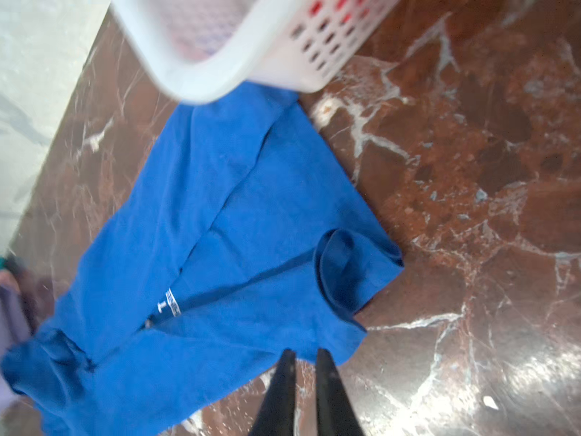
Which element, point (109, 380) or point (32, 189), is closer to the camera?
point (109, 380)

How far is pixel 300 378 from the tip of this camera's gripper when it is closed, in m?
0.12

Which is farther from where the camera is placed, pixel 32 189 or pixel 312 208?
pixel 32 189

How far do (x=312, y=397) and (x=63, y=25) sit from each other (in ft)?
1.71

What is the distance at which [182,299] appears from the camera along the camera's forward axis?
0.27m

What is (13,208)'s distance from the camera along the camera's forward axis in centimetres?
52.2

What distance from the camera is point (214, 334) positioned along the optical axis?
0.710 ft

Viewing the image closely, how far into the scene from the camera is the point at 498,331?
12.9 cm

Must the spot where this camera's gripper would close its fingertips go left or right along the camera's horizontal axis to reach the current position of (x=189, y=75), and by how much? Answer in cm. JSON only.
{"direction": "left", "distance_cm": 4.3}

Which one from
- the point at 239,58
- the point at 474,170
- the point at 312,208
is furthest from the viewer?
the point at 312,208

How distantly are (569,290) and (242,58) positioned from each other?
17.9 centimetres

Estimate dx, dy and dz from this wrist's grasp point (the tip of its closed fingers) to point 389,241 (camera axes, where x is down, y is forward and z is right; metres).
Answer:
(-0.036, 0.061, 0.060)

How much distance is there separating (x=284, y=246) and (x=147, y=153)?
0.693ft

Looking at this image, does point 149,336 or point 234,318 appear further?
point 149,336

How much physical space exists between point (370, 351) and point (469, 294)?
0.07 metres

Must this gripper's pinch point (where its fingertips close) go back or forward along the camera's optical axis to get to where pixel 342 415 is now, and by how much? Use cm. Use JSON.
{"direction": "back", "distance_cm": 3.2}

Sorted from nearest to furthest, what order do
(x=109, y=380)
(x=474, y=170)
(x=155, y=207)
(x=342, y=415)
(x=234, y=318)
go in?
(x=342, y=415) → (x=474, y=170) → (x=234, y=318) → (x=155, y=207) → (x=109, y=380)

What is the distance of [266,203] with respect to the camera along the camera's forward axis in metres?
0.21

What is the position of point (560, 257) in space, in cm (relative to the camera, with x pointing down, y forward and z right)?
(1.9, 11.6, 13.6)

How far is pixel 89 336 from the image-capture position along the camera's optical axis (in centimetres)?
34.9

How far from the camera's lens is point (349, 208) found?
16.9 centimetres

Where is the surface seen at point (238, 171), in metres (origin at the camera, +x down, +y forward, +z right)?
(-0.038, 0.220, -0.046)

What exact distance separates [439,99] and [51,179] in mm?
576

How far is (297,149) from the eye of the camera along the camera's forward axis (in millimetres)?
189

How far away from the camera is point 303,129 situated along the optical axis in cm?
18.5

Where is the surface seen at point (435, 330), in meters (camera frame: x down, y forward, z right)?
(0.065, 0.145, 0.089)

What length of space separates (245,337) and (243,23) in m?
0.19
